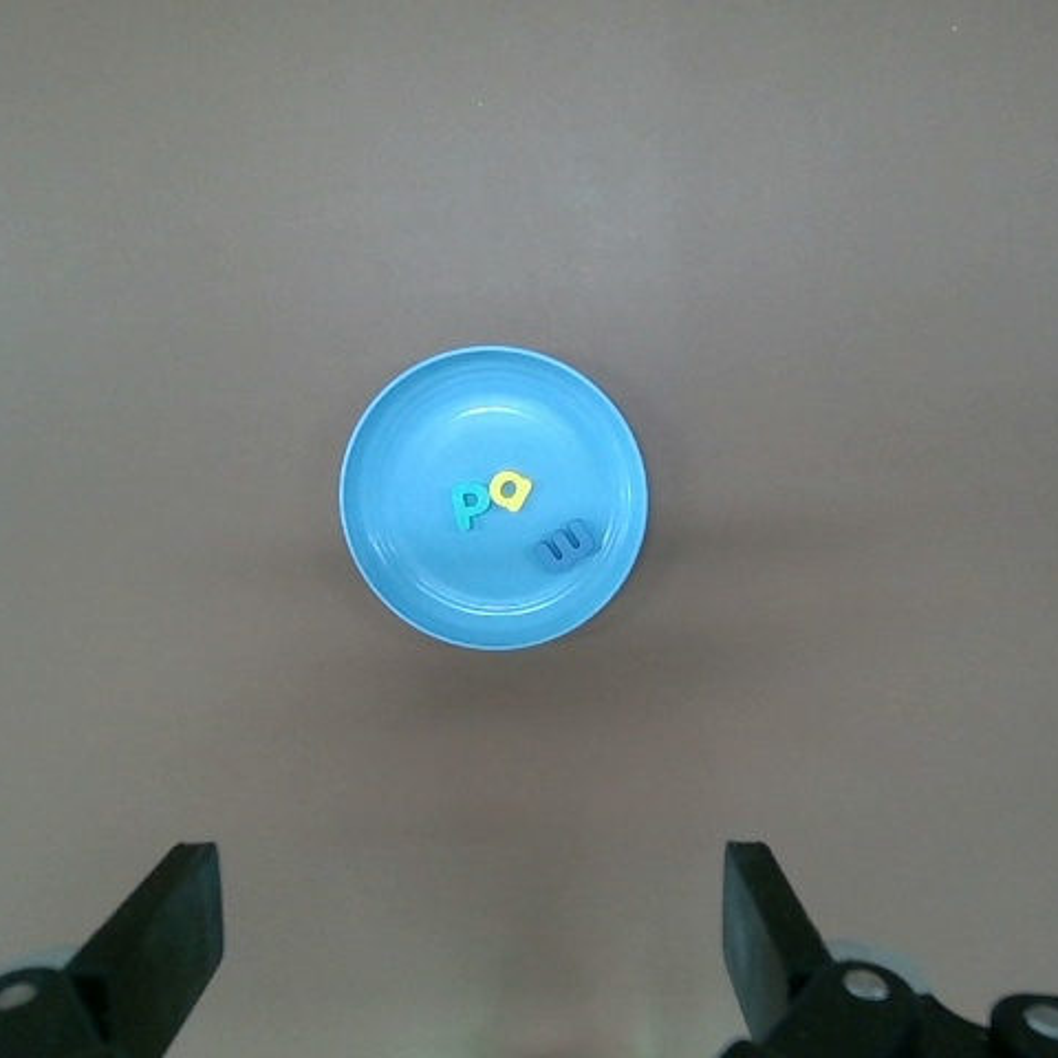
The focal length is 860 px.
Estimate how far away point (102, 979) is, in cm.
11.3
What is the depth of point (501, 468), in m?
0.563
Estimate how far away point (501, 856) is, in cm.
62.7
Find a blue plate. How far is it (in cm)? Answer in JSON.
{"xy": [494, 497], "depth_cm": 56.3}
